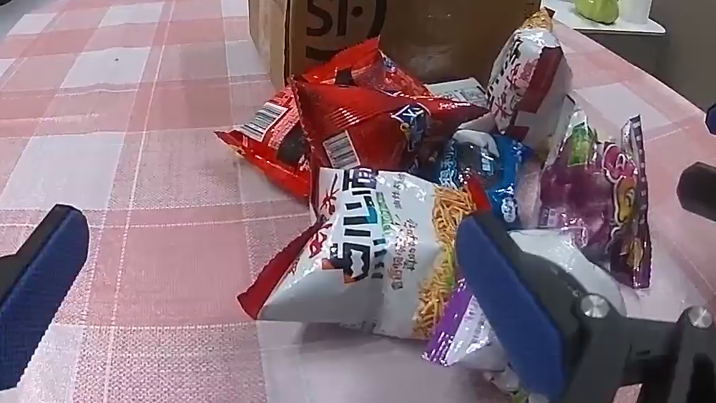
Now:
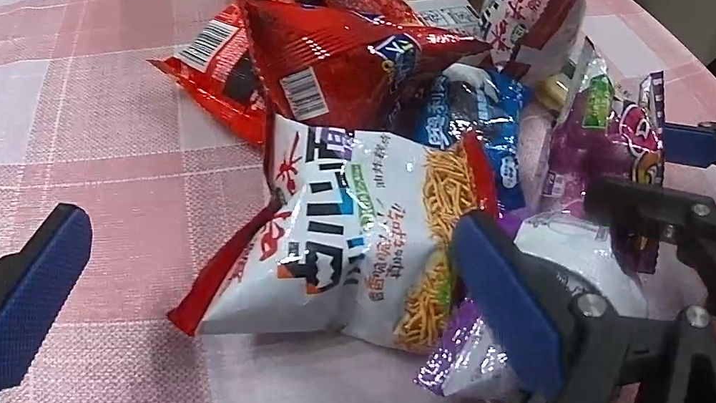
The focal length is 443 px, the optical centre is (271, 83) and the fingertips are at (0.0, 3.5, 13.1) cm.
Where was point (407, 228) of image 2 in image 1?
[419, 234]
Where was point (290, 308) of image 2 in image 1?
[331, 297]
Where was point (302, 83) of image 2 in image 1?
[339, 143]
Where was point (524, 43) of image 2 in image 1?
[520, 108]
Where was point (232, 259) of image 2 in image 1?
[286, 262]
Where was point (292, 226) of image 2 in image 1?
[332, 233]
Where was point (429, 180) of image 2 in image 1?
[437, 206]
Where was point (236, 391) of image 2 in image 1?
[285, 376]
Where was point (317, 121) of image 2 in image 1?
[351, 168]
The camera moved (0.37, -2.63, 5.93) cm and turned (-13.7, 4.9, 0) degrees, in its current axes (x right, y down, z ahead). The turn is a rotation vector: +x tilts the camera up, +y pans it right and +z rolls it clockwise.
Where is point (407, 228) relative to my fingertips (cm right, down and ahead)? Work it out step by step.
In image 1: (419, 234)
Lens distortion: large, but it has little effect on this depth
Corrected for the turn = (419, 234) rotated by (13.7, -4.9, 0) degrees = (372, 121)
Shift in y = 121 − 228 = -107 px
Pixels from centre = 121 − 83 = 38 px
Depth = (focal length × move down − pixels from centre × move ahead) ÷ shift = (443 × (-2.63) − 38 × 5.93) ÷ (-107) = (-1165.09 − 225.34) ÷ (-107) = -1390.43 ÷ (-107) = 13.0 cm
Right of the camera ≈ 4.3 cm
Down from the camera ≈ 4.6 cm
From the fingertips = (right, down, depth) − fingertips = (4.3, 4.6, 13.0) − (0.0, 3.5, 13.1) = (4.3, 1.1, -0.1) cm
Would the fingertips close on that exact spot? maybe
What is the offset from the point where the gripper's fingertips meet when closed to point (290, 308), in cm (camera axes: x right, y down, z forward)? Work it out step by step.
In image 1: (331, 297)
Lens distortion: large, but it has little effect on this depth
Corrected for the turn = (331, 297) rotated by (13.7, -4.9, 0) degrees = (289, 177)
Shift in y = 177 − 308 = -131 px
Pixels from centre = 177 − 83 = 94 px
Depth = (focal length × move down − pixels from centre × move ahead) ÷ shift = (443 × (-2.63) − 94 × 5.93) ÷ (-131) = (-1165.09 − 557.42) ÷ (-131) = -1722.51 ÷ (-131) = 13.1 cm
Right of the camera ≈ 0.6 cm
Down from the camera ≈ 7.3 cm
From the fingertips = (right, down, depth) − fingertips = (0.6, 7.3, 13.1) − (0.0, 3.5, 13.1) = (0.6, 3.8, 0.0) cm
Would the fingertips close on that exact spot? no
